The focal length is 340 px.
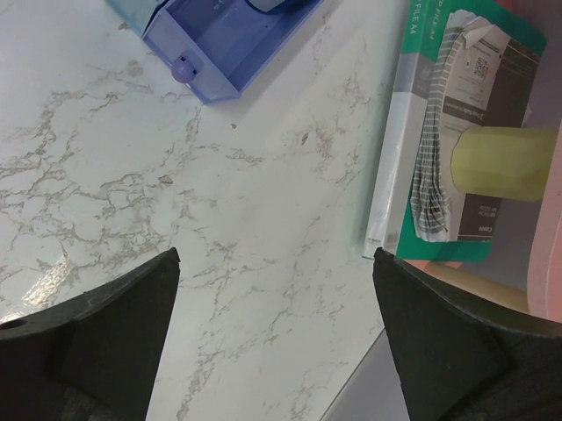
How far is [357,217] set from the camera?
16.63 inches

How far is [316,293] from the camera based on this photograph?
1.355ft

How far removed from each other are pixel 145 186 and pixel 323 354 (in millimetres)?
300

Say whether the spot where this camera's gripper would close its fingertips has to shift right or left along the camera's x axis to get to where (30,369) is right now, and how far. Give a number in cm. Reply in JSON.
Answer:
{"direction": "left", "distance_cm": 4.2}

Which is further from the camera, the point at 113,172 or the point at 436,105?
the point at 436,105

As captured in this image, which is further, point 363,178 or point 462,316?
point 363,178

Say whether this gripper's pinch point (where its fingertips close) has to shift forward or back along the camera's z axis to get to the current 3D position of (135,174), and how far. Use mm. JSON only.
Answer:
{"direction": "forward", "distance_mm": 148}

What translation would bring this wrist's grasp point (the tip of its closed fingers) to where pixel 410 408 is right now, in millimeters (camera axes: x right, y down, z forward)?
(44, 43, -39)

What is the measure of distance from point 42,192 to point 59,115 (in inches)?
2.44

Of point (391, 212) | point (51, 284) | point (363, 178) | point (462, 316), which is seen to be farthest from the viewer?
point (363, 178)

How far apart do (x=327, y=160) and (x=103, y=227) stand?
23.6 cm

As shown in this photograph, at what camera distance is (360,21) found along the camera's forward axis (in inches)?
14.81

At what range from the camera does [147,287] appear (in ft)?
0.371

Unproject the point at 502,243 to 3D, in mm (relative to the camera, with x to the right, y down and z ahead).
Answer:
(329, 47, 502)

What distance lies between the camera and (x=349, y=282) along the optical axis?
435 mm

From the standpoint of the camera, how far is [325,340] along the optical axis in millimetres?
432

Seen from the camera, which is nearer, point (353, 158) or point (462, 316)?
point (462, 316)

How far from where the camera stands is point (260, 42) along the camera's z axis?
1.053 feet

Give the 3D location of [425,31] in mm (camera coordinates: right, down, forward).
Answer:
(157, -194, 365)

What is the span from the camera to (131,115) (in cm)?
28.8

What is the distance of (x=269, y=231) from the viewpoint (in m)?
0.368

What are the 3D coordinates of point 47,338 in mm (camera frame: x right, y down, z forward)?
(-44, 24, 65)

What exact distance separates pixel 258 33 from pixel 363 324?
14.69 inches

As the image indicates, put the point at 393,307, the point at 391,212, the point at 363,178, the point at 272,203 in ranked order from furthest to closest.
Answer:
the point at 363,178
the point at 391,212
the point at 272,203
the point at 393,307

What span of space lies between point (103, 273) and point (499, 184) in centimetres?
41.5

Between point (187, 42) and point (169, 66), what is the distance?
0.243ft

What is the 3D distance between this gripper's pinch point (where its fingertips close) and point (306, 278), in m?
0.262
